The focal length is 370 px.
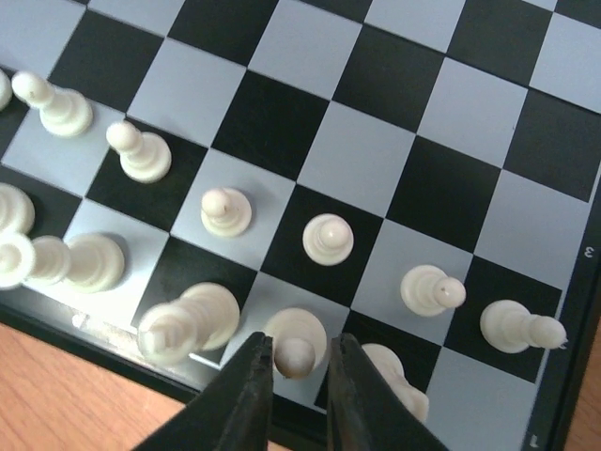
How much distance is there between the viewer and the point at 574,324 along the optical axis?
0.386 ft

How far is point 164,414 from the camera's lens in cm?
12.7

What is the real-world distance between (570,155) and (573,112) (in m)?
0.016

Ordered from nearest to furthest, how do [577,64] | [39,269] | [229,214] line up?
[39,269]
[229,214]
[577,64]

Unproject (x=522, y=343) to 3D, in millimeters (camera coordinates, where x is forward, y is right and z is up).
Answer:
(108, 66, -35)

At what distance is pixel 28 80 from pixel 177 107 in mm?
42

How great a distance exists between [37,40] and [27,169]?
0.154 ft

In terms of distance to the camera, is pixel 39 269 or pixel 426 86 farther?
pixel 426 86

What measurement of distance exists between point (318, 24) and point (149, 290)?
0.108 meters

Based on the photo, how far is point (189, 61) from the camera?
12.8 cm

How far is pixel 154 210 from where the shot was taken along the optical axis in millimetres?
120

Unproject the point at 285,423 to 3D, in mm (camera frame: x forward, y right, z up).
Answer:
(111, -5, -61)

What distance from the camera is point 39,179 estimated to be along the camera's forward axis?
0.397ft

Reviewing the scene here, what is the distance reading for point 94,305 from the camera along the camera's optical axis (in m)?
0.115

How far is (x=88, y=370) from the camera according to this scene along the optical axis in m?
0.128

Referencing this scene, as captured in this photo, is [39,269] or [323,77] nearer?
[39,269]

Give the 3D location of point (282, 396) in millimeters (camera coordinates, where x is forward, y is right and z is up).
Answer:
(113, -6, -53)

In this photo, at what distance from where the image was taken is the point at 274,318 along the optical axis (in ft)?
0.376

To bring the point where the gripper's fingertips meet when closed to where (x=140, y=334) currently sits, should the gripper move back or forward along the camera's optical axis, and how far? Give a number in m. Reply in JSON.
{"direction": "back", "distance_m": 0.022}

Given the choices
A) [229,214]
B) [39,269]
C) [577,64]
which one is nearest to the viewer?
[39,269]

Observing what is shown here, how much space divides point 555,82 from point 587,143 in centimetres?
2.4

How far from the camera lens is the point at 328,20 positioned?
0.131 metres

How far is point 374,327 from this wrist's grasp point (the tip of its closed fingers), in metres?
0.030

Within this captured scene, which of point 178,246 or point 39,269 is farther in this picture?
point 178,246

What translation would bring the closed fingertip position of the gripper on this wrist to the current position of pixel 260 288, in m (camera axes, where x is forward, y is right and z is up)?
(0.021, -0.014, 0.012)

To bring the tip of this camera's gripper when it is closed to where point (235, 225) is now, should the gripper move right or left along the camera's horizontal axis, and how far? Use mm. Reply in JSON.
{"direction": "left", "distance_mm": 22}
